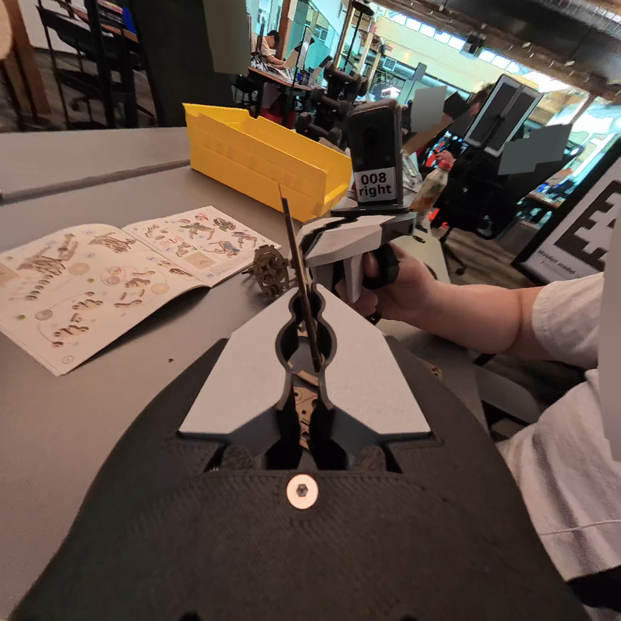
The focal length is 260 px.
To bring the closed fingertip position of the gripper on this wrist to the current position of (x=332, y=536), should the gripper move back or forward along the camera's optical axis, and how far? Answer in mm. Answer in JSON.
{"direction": "back", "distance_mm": 108}

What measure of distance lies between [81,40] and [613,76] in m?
7.151

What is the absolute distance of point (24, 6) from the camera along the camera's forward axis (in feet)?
9.696

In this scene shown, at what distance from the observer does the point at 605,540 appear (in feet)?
0.621

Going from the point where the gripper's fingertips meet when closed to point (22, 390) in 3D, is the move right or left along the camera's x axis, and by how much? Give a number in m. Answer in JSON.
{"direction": "left", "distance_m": 0.189}

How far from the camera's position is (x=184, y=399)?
0.240ft

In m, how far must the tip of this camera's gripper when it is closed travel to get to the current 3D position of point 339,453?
0.139

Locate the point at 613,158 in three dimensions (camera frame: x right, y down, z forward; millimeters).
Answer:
(632, -316, 544)

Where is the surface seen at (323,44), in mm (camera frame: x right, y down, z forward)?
(253, -5008, 4904)

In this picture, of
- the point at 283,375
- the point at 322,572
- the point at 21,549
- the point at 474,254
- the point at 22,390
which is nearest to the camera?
the point at 322,572

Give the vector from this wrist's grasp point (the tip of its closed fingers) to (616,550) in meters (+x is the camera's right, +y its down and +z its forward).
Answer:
(0.215, 0.182, 0.030)

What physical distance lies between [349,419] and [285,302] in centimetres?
6.1

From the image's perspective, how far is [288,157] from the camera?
0.436 m

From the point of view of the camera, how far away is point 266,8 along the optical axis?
4.979 m

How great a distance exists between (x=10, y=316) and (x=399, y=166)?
1.121ft

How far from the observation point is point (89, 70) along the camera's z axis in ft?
9.158

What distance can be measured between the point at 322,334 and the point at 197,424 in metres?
0.053

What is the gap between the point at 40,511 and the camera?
5.39 inches

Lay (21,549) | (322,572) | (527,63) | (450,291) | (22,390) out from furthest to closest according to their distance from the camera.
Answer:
1. (527,63)
2. (450,291)
3. (22,390)
4. (21,549)
5. (322,572)

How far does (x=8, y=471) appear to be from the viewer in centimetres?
14.4

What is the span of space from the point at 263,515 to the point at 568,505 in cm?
31.1

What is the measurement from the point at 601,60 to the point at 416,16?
305.8 cm

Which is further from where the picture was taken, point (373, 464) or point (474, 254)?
point (474, 254)

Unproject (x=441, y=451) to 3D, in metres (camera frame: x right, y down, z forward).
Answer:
(0.030, 0.033, 0.060)

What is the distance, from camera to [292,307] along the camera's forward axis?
0.379ft

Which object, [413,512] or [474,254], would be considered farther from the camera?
[474,254]
